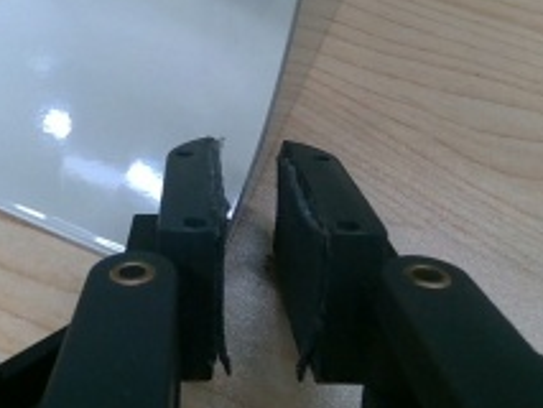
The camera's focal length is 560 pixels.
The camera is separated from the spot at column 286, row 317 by 10.8 cm.
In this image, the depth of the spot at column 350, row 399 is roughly 10.3 cm.
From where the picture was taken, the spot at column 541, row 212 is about 12.4 cm away.
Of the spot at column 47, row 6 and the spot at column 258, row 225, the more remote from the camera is the spot at column 47, row 6.
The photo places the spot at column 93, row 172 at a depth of 11.7 cm.
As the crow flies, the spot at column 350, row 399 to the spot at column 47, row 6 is 11.8 cm.
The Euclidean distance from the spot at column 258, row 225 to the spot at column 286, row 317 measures 1.9 cm.
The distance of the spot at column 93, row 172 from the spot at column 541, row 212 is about 9.6 cm.
